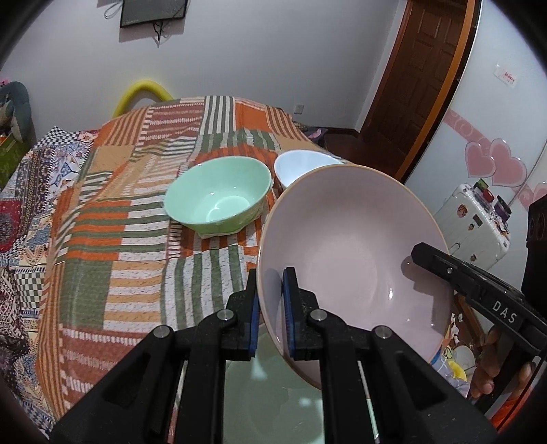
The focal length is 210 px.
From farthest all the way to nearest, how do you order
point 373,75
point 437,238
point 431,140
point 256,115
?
point 373,75, point 431,140, point 256,115, point 437,238

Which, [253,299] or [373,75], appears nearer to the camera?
[253,299]

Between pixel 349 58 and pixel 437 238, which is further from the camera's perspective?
pixel 349 58

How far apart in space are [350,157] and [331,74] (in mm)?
809

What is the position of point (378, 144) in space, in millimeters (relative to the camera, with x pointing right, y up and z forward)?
(1080, 791, 1884)

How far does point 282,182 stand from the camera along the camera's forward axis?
28.7 cm

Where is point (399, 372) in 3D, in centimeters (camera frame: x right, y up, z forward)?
(3.9, -4.7, 4.4)

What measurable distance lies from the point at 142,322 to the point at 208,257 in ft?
0.375

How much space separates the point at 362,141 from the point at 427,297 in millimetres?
2328

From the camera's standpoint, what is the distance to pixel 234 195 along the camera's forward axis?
0.307 m

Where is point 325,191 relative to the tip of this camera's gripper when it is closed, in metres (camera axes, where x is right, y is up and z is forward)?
(0.036, 0.056, 0.014)

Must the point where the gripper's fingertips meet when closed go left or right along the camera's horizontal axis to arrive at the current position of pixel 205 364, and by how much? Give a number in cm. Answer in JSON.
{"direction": "left", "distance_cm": 2.1}

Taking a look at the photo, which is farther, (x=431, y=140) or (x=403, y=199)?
(x=431, y=140)

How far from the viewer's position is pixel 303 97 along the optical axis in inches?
61.79

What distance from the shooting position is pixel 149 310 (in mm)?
190

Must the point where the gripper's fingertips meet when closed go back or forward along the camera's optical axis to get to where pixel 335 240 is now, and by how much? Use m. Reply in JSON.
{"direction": "forward", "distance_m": 0.028}

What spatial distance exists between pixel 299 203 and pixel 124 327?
23.3 centimetres

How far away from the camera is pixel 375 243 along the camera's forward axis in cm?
16.5

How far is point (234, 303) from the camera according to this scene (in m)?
0.087

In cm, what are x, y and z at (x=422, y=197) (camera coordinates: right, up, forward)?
(94.0, 15.1, 108.9)

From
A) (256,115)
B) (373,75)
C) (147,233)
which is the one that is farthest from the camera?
(373,75)

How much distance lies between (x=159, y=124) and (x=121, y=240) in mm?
451

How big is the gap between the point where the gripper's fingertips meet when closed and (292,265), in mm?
14

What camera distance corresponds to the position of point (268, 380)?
0.162m

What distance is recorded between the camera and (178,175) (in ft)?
1.066

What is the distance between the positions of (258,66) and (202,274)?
1.516 metres

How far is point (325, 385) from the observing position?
47 millimetres
